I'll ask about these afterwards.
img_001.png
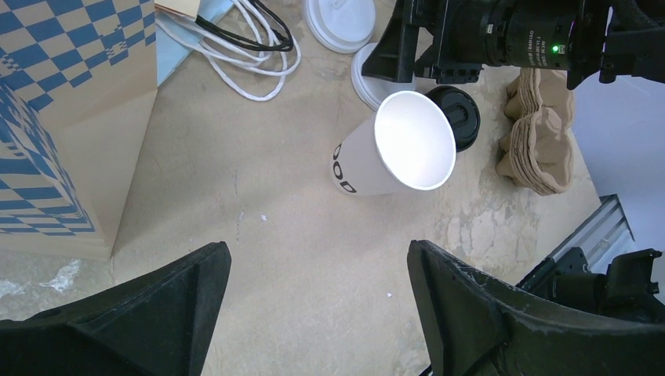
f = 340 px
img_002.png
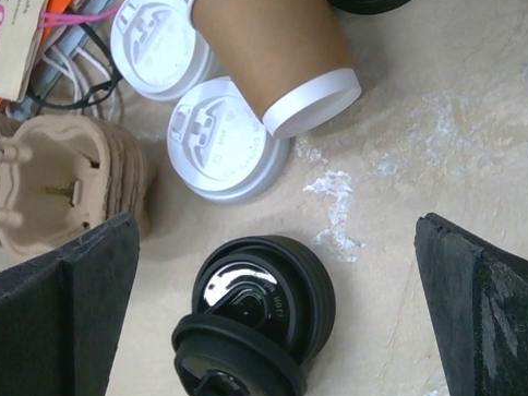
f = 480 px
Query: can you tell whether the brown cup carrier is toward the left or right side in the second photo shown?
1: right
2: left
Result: 2
